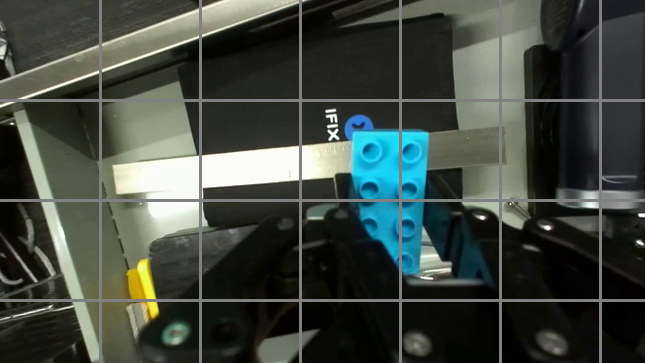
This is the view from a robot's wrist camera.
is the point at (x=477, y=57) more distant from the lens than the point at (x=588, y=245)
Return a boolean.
True
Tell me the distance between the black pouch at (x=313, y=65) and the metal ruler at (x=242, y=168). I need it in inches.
My estimate is 3.8 inches.
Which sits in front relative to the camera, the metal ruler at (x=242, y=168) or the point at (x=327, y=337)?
The point at (x=327, y=337).
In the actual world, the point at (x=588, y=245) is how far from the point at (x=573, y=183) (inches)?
Around 5.8 inches, point to point.
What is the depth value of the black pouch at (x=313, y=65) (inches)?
Approximately 11.2 inches.
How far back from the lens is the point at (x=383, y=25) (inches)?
About 10.9 inches from the camera.
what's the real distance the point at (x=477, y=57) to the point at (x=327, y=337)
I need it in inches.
About 10.9 inches apart.
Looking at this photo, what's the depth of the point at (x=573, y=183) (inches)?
Looks like 9.1 inches.
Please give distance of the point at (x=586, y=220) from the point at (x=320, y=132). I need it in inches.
Roughly 8.2 inches.
